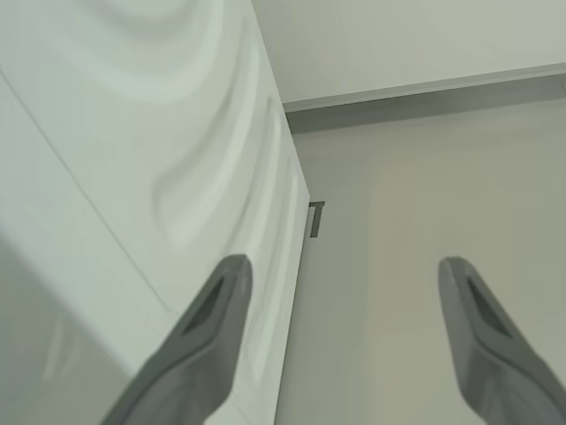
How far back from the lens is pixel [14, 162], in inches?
8.7 inches
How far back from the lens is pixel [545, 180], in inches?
25.8 inches
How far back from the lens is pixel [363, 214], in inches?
27.8 inches
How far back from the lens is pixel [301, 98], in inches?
32.0 inches
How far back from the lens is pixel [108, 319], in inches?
10.6 inches
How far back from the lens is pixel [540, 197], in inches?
24.9 inches
